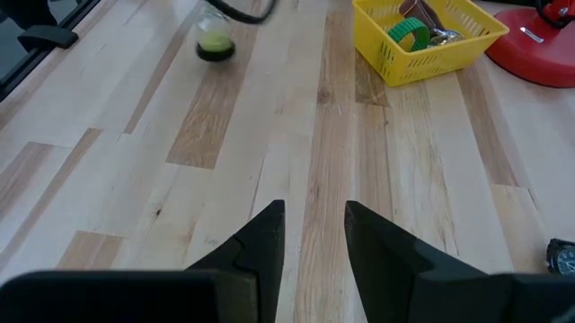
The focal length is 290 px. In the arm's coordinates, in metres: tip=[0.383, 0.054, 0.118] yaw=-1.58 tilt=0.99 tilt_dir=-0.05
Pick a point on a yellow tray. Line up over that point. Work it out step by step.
Yellow tray: at (402, 66)
Going straight down, the gripper lands at: (289, 291)
Error right in the image ≈ 0.118 m
Error up in the image ≈ 0.219 m
Image right, in the arm's axes = (cos(yaw), sin(yaw)) = (cos(-1.58), sin(-1.58)) = (-0.009, -1.000)
Image up, in the arm's axes = (-sin(yaw), cos(yaw)) = (1.000, -0.009)
Move = error right × image right + error up × image up = 0.118 × (-0.009, -1.000) + 0.219 × (1.000, -0.009) = (0.218, -0.120) m
Goal = tip + move = (0.383, 0.054) + (0.218, -0.120) = (0.601, -0.066) m
Distance to move = √(0.218² + (-0.120)²) = 0.249 m
Already lined up (within 0.02 m)? 0.249 ≥ 0.02, so no
